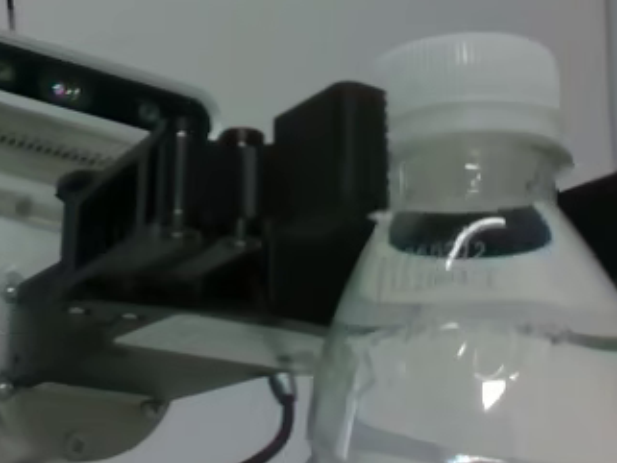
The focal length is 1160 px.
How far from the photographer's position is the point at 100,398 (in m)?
0.327

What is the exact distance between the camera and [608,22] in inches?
31.54

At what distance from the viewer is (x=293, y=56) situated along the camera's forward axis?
75.5 centimetres

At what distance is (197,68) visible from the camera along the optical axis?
736 millimetres

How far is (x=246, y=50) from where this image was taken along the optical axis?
2.444 feet

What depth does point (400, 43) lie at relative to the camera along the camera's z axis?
775 millimetres

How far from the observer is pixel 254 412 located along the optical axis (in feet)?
2.529
